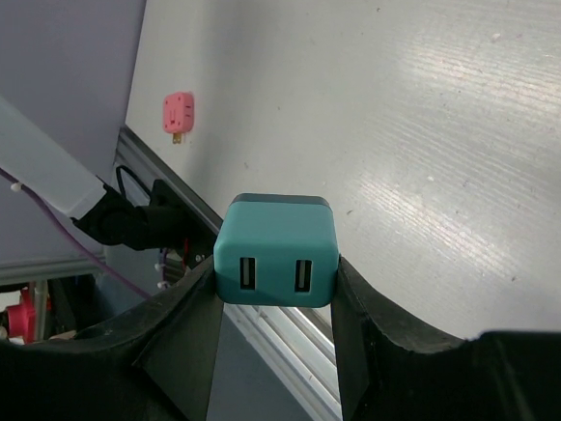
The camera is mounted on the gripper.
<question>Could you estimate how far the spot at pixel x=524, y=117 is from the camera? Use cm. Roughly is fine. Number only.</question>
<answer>25</answer>
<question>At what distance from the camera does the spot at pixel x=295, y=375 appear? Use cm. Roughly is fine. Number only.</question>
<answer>41</answer>
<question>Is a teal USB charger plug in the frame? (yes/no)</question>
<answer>yes</answer>
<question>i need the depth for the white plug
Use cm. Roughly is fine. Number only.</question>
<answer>no white plug visible</answer>
